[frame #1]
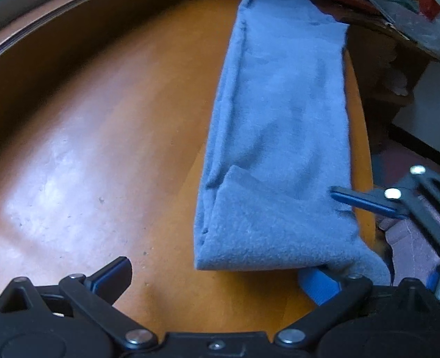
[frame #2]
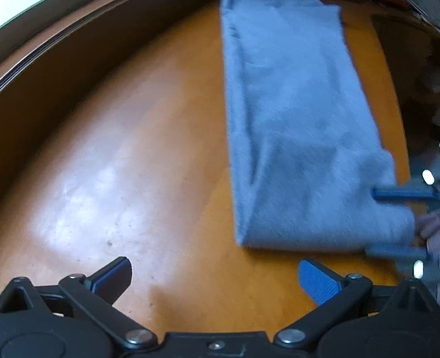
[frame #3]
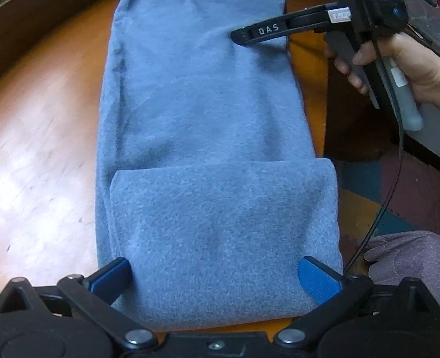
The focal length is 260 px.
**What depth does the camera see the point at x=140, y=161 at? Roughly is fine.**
0.18 meters.

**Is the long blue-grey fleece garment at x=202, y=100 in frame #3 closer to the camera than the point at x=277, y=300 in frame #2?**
No.

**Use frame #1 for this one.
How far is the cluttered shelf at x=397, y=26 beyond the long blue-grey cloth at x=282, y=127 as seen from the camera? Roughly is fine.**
0.57 meters.

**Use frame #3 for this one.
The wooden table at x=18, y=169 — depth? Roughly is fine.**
0.18 meters.

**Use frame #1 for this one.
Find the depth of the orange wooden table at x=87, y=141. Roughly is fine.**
0.22 meters.

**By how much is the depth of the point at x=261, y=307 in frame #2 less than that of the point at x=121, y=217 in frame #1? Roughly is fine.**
0.03 meters.

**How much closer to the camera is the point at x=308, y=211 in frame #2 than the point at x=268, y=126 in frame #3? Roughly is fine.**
0.04 meters.

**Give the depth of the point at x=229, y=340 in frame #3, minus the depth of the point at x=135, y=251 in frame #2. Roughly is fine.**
-0.12 meters.

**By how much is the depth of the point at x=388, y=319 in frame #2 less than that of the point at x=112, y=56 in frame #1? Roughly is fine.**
0.26 meters.

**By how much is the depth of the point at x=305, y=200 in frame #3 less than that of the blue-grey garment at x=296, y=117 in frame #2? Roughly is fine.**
0.09 meters.

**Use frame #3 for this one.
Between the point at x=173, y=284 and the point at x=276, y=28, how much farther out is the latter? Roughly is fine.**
0.09 meters.

